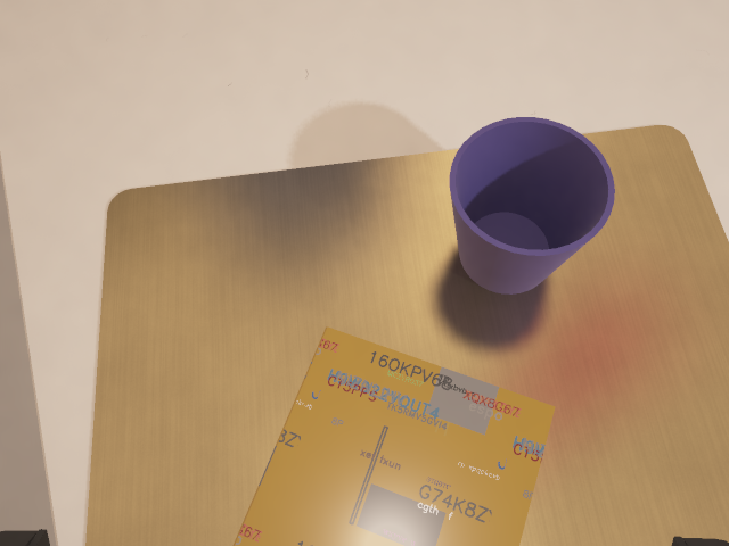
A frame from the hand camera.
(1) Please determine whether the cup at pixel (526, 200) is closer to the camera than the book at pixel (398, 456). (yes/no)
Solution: no
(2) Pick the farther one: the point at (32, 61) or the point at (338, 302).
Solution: the point at (32, 61)
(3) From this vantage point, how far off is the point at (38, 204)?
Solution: 39.9 cm
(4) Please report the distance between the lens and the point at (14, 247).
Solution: 38.7 cm
